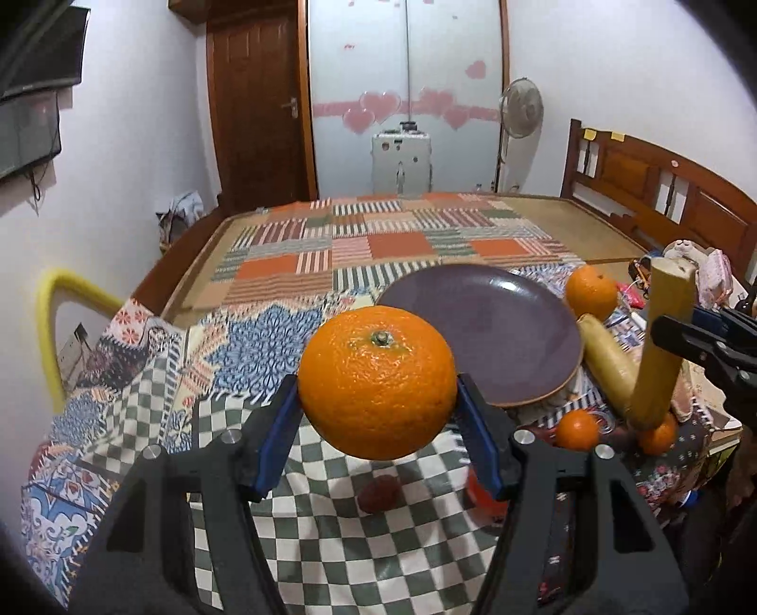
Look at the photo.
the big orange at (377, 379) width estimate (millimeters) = 57
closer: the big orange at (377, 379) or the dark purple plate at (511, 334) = big orange
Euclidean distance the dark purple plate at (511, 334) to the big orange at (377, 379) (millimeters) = 204
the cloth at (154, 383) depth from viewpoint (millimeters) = 221
